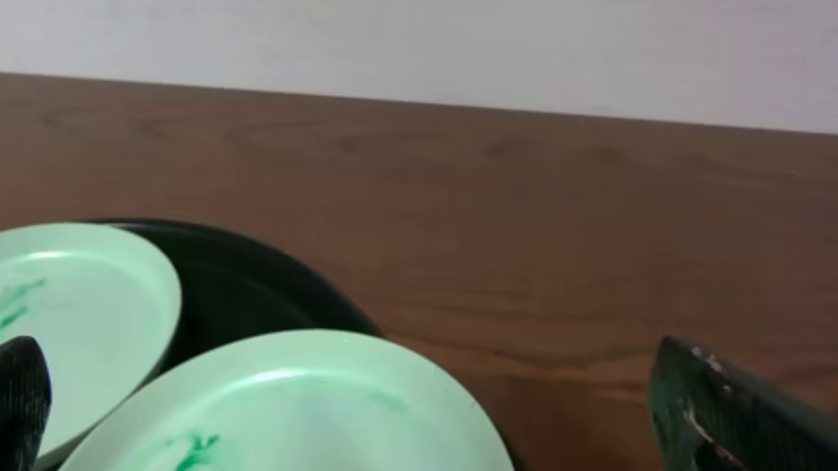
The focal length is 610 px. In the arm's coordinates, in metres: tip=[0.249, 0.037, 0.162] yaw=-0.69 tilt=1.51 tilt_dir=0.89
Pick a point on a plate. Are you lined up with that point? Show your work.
Plate: at (70, 284)
Where the gripper would land if lowered vertically: below the image
Offset right in the image ≈ -0.171 m
Offset up in the image ≈ 0.222 m
Image right, in the arm's axes = (cos(yaw), sin(yaw)) = (cos(-0.69), sin(-0.69)) = (0.771, -0.637)
Image up, in the arm's axes = (-sin(yaw), cos(yaw)) = (0.637, 0.771)
Move = offset right × image right + offset up × image up = -0.171 × (0.771, -0.637) + 0.222 × (0.637, 0.771) = (0.010, 0.280) m
Goal = tip + move = (0.249, 0.037) + (0.010, 0.280) = (0.259, 0.317) m
Distance to move = √(0.010² + 0.280²) = 0.280 m
Lined up (within 0.02 m)? 0.280 ≥ 0.02, so no
